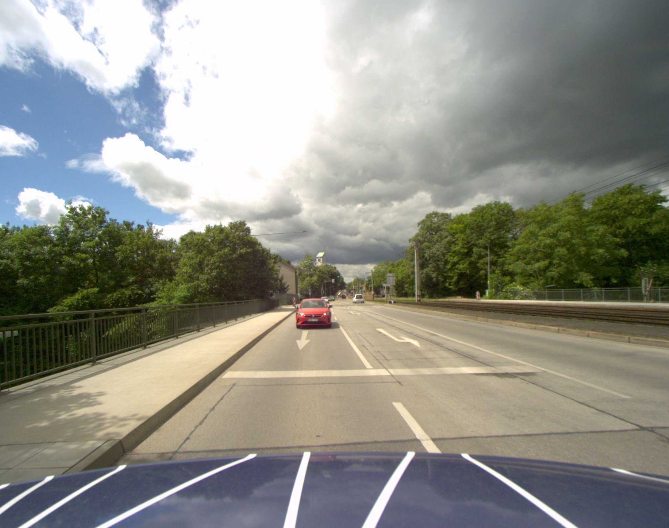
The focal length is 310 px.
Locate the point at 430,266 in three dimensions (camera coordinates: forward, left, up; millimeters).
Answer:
(62715, -18487, -748)

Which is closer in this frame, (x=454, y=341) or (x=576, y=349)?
(x=576, y=349)

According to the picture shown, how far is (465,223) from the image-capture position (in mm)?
62056

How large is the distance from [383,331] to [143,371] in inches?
408

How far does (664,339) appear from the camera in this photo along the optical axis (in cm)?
934

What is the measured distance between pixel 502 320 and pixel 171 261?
33635 mm

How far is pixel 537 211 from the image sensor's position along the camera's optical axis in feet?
138

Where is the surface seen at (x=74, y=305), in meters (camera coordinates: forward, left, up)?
(25.73, 23.70, -3.71)

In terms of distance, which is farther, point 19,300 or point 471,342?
point 19,300

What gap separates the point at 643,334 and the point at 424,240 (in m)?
57.5

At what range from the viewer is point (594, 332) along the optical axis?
428 inches

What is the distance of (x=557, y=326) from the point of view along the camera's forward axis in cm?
1289

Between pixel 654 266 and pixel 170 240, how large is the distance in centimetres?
5666

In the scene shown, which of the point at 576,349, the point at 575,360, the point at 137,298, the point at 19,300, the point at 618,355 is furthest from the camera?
the point at 137,298

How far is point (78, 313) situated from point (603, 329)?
3829 cm

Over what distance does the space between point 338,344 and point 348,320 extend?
396 inches

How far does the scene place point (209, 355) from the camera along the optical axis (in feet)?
25.8

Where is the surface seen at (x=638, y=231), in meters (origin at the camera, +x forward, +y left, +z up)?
(41.67, -36.70, 3.67)

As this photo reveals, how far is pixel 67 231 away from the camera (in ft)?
95.6

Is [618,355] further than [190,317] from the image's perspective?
No

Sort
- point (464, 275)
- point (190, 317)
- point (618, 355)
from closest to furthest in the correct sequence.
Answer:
point (618, 355)
point (190, 317)
point (464, 275)

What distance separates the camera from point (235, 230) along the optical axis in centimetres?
3005

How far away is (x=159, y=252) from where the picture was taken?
3418cm
